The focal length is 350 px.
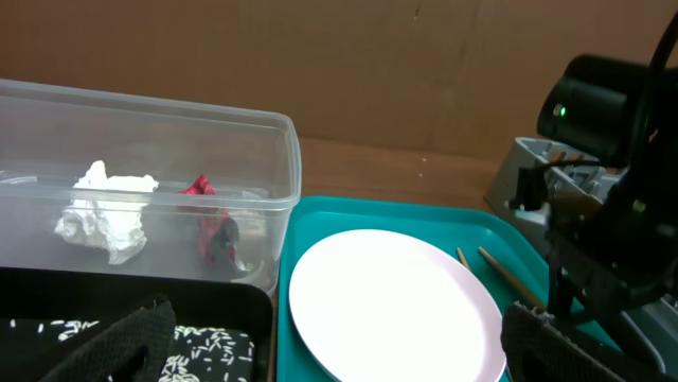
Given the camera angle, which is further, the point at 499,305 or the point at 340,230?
the point at 340,230

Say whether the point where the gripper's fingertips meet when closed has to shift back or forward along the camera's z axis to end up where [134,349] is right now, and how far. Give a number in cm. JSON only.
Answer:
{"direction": "back", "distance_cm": 1.8}

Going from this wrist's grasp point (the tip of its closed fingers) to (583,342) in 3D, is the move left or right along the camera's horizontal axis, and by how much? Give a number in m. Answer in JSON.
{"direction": "right", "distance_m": 0.050}

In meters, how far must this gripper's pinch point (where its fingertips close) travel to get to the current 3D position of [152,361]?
0.048

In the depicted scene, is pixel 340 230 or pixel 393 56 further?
pixel 393 56

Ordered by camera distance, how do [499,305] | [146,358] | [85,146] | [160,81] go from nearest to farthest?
[146,358]
[499,305]
[85,146]
[160,81]

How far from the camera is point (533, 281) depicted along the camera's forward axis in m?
0.383

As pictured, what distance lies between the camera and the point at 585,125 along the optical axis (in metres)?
0.218

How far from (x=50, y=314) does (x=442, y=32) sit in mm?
599

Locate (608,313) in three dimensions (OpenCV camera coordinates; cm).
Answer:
(19.1, 8.7, 24.3)

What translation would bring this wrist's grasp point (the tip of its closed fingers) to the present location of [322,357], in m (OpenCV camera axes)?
(-0.012, 0.083, 0.148)

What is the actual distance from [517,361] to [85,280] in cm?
26.7

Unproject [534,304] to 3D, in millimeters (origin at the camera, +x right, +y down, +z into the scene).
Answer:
(199, 115, 351)

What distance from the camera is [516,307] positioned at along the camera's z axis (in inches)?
3.53

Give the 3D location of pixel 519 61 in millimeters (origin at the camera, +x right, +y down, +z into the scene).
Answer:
(315, -230, 601)

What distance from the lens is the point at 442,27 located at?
0.553m

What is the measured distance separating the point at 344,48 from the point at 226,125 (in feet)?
0.873

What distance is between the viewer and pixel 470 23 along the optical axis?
1.827 feet

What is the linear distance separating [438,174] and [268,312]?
0.427 meters

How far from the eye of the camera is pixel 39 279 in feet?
0.757

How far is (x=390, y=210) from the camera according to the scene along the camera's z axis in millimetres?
438

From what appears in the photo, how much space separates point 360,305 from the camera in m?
0.301

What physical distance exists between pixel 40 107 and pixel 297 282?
31.4cm

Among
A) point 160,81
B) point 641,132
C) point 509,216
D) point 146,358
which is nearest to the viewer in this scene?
point 146,358

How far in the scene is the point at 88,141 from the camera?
1.209 feet

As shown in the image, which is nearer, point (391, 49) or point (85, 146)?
point (85, 146)
